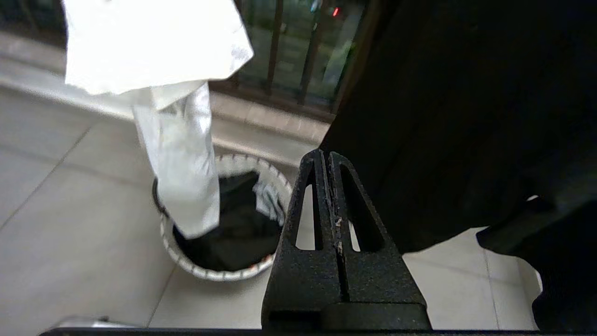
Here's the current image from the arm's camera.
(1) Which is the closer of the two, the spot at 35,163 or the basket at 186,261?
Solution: The basket at 186,261.
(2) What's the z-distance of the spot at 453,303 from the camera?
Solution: Approximately 111.5 cm.
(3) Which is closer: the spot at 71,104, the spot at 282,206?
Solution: The spot at 282,206.
